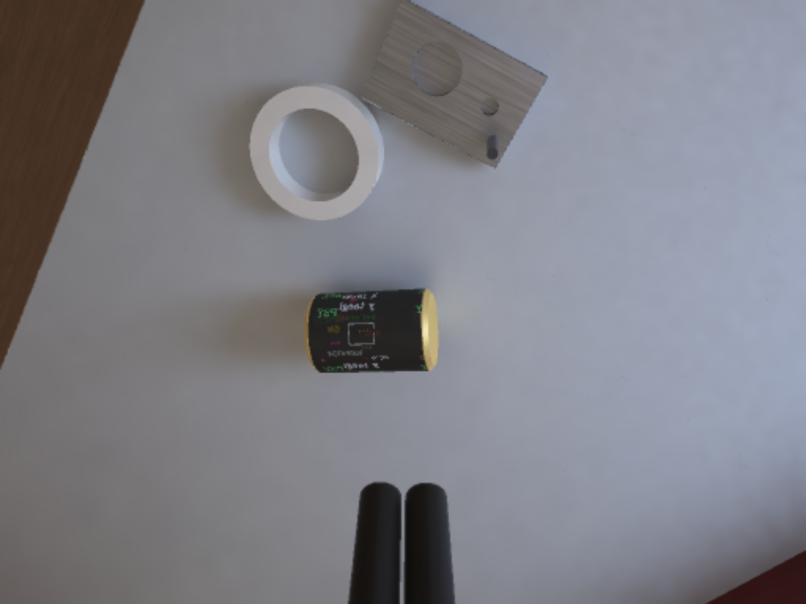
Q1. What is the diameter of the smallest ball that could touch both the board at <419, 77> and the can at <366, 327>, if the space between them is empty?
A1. 4.7 inches.

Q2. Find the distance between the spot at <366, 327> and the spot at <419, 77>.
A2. 8.1 inches.

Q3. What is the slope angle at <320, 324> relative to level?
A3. 42°.

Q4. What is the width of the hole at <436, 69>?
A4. 1.5 inches.

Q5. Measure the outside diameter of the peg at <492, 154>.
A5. 0.3 inches.

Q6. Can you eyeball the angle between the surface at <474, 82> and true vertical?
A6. 90°.

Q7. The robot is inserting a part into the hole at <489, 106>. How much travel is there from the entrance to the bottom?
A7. 0.3 inches.

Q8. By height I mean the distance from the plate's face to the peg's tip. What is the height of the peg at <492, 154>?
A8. 1.9 inches.

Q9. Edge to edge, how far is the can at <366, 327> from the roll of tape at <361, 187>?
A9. 2.7 inches.

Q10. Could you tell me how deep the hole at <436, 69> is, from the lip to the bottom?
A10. 0.4 inches.

